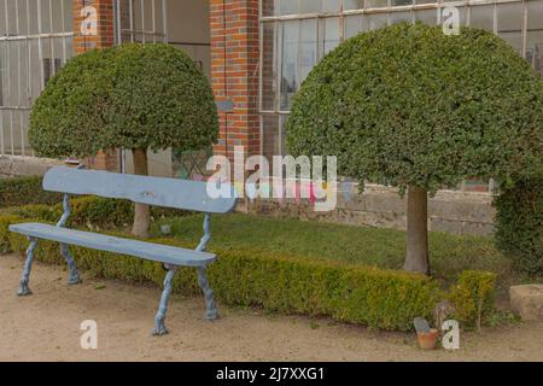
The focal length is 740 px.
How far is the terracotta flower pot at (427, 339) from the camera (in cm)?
475.2
